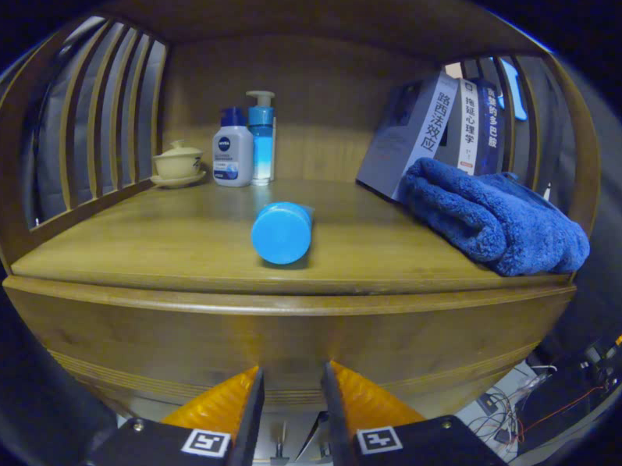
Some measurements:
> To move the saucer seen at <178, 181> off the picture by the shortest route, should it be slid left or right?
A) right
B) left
B)
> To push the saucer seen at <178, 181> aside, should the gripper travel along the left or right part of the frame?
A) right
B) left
B)
